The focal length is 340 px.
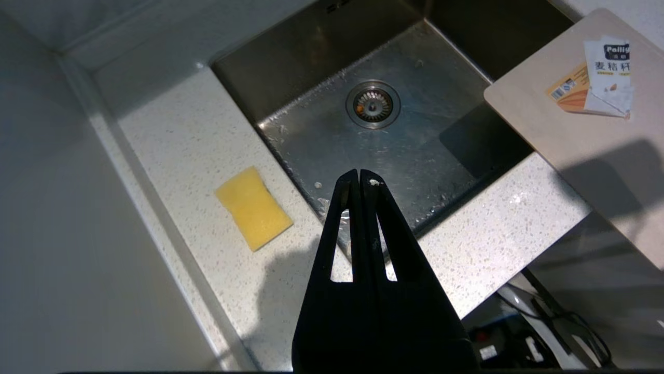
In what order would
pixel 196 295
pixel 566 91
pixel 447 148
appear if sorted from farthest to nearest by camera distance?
pixel 447 148
pixel 566 91
pixel 196 295

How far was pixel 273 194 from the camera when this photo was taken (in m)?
0.440

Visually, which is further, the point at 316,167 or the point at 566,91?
the point at 316,167

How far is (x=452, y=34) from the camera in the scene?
28.59 inches

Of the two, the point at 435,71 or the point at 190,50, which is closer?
the point at 190,50

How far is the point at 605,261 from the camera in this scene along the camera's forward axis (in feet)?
2.628

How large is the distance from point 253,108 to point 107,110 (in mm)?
258

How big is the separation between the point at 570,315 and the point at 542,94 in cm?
92.0

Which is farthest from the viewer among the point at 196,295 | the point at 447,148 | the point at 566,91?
the point at 447,148

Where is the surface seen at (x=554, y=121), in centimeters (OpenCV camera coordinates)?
(30.7, -9.8, 46.8)

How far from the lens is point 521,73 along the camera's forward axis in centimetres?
50.5

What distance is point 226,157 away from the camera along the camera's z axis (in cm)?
46.9

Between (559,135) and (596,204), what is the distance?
0.102m

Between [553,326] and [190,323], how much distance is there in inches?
46.03

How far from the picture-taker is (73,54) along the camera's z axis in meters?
0.504

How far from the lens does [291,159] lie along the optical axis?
0.727 m

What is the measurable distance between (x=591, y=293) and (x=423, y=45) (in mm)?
811

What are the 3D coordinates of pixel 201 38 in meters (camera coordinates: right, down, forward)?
(-0.220, -0.253, 0.552)

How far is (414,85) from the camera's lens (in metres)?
0.737

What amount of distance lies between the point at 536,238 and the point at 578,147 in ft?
0.475

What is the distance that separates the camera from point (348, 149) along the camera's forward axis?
2.321ft

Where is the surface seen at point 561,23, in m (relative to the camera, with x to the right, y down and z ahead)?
(0.356, -0.264, 0.525)

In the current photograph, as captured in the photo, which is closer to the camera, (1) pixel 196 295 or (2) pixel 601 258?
(1) pixel 196 295
